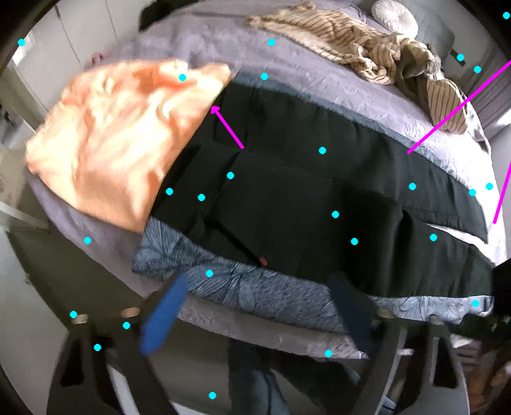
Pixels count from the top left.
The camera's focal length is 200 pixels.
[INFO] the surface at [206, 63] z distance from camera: 34.6 centimeters.
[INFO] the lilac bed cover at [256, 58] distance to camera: 36.6 centimeters.
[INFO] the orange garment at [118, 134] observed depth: 25.8 centimeters.
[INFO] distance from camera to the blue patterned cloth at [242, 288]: 21.1 centimeters.
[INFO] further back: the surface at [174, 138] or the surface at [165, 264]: The surface at [174, 138].
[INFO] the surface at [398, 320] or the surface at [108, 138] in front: The surface at [398, 320].
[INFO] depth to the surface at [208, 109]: 28.0 centimeters.
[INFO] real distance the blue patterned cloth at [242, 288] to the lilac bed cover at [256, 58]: 49.6 centimeters.
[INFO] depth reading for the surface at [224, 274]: 21.2 centimeters.
